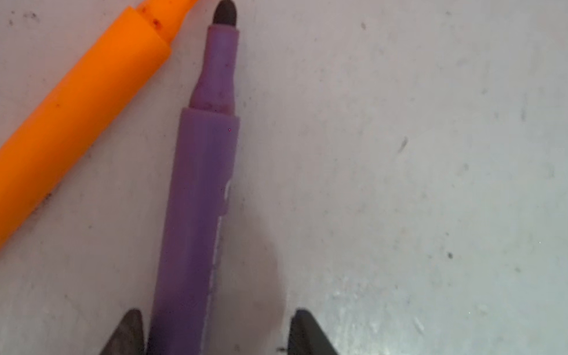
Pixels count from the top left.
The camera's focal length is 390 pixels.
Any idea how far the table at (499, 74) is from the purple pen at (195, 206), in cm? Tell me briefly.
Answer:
approx 9 centimeters
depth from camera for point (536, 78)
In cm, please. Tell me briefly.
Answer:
11 centimeters from the camera.
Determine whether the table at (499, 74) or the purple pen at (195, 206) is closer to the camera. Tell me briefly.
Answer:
The purple pen is the nearer one.
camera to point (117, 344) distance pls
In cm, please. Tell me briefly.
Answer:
Its depth is about 8 centimeters.
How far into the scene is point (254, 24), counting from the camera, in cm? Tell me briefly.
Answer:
Approximately 10 centimeters.
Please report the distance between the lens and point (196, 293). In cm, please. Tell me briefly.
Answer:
It's roughly 10 centimeters from the lens.
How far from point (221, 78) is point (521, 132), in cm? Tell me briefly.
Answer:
That's roughly 8 centimeters.
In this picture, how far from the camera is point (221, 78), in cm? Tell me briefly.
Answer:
It's roughly 9 centimeters from the lens.
